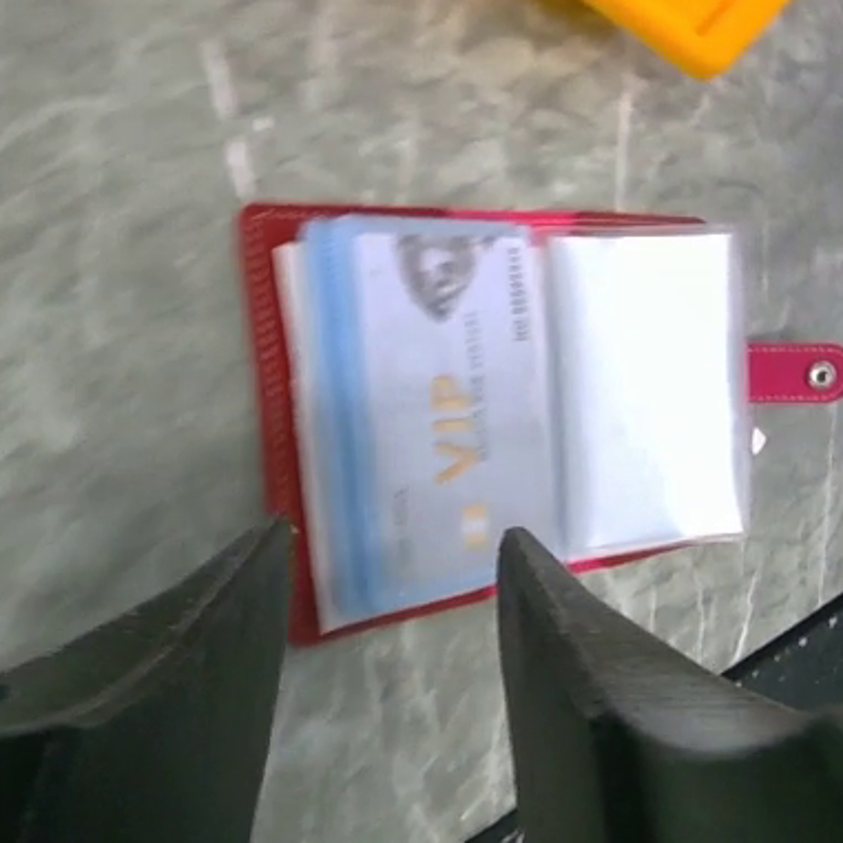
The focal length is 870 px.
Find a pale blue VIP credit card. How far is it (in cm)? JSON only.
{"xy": [432, 304], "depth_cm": 21.6}
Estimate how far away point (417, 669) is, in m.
0.227
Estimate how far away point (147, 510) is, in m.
0.188
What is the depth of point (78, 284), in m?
0.179
